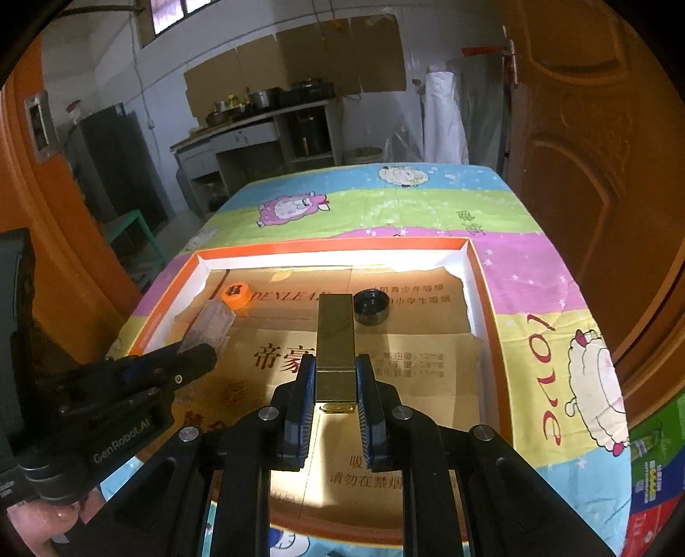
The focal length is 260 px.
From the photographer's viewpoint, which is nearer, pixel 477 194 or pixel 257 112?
pixel 477 194

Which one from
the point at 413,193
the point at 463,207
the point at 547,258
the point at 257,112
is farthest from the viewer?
the point at 257,112

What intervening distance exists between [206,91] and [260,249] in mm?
2351

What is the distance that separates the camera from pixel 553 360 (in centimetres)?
15.1

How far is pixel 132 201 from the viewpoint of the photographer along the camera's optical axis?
1.930 m

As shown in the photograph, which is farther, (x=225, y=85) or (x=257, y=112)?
(x=225, y=85)

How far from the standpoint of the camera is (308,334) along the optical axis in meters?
0.207

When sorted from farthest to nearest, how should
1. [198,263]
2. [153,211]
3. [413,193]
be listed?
[153,211] > [413,193] > [198,263]

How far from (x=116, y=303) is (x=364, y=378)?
0.347m

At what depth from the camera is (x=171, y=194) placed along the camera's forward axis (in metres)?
2.288

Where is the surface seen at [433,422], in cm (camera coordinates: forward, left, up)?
(6.9, -2.9, -3.9)

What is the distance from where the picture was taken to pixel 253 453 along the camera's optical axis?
57 mm

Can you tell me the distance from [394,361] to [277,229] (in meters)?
0.254

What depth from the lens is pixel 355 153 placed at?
174.6cm

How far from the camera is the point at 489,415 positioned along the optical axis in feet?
0.428

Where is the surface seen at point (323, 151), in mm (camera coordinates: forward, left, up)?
(1543, 92, 918)

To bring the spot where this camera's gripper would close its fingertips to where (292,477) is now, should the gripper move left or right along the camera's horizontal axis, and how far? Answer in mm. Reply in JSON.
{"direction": "left", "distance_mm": 29}

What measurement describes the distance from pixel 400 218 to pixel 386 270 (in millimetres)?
106

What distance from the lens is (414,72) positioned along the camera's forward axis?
1.361 metres

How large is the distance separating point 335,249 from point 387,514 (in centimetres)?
22.3

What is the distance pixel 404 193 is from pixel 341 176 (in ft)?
0.482

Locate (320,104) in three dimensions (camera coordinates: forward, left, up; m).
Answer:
(1.236, 0.096, 1.082)

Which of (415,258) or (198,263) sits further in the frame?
(198,263)

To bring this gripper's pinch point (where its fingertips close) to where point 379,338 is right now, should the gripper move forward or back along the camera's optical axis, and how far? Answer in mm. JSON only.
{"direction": "forward", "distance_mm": 62}

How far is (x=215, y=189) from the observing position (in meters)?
1.803

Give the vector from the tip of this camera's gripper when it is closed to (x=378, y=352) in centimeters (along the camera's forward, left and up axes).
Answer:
(5.3, -2.8, -0.5)

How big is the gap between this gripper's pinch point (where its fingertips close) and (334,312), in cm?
2.8
